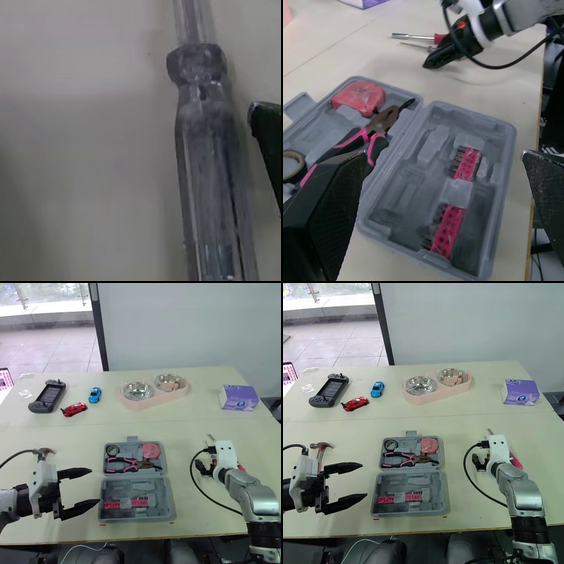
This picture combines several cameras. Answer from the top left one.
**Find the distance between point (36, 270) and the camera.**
Close to 9.4 cm.

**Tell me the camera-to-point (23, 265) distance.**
9.4 cm, roughly.

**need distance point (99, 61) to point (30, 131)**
approx 2.2 cm

